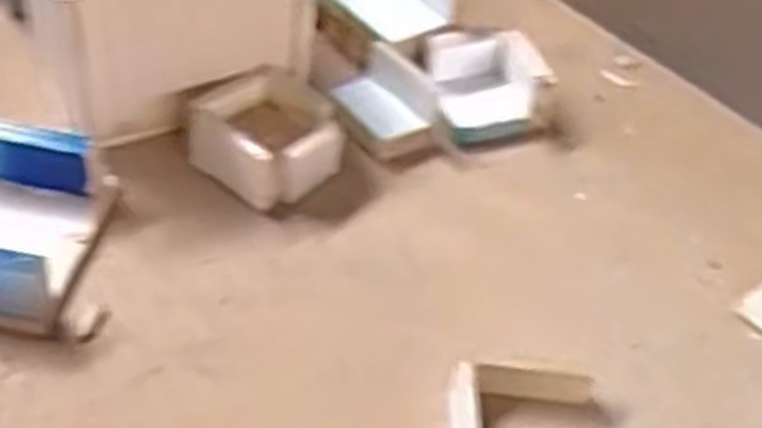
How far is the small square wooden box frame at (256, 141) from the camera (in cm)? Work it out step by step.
Edges: (186, 140), (345, 140)
True size ≈ 10.2 cm
Size in pixels = 345 - 186 = 159 px
Focal length ≈ 1070 px
Depth = focal length * true size / size in pixels = 1070 * 10.2 / 159 = 68.6 cm
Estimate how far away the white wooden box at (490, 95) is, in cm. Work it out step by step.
Edges: (431, 79), (555, 79)
True size ≈ 8.4 cm
Size in pixels = 555 - 431 = 124 px
Depth = focal length * true size / size in pixels = 1070 * 8.4 / 124 = 72.5 cm
